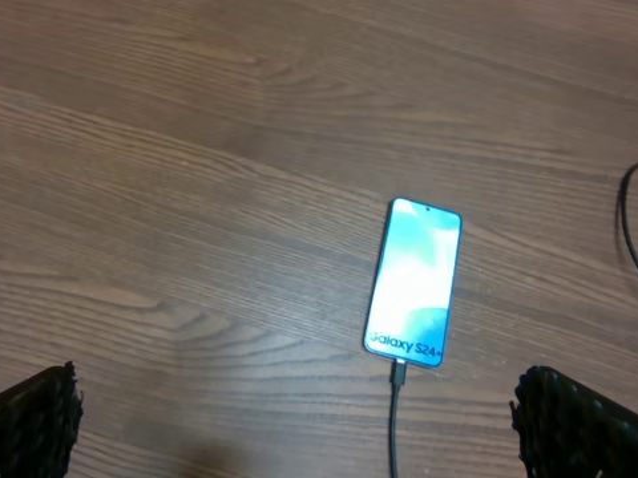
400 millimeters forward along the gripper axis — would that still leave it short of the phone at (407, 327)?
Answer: No
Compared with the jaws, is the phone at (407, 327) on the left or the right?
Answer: Right
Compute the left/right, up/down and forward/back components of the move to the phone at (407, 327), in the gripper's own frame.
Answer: 114 millimeters to the right, 180 millimeters down and 257 millimeters forward
